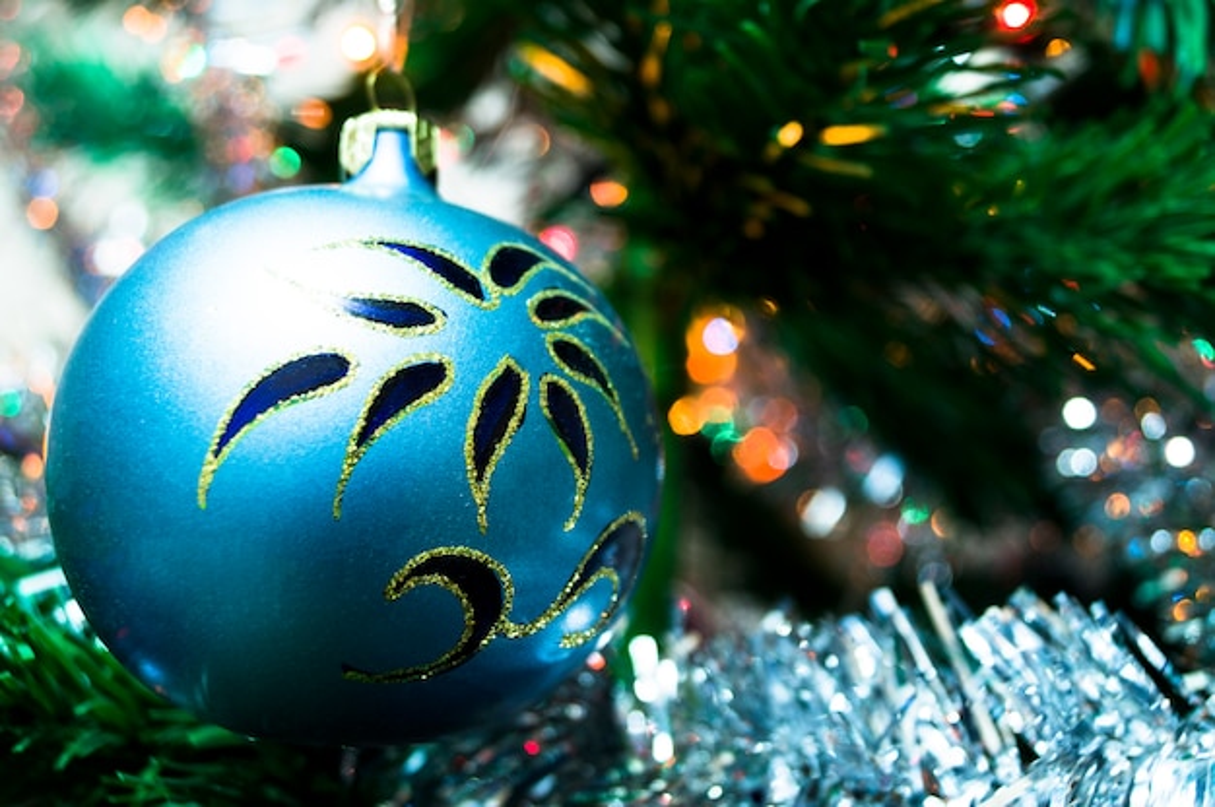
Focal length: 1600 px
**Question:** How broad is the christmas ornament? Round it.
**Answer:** It measures about 3 inches.

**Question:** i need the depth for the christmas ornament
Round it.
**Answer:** About 8 inches from the camera.

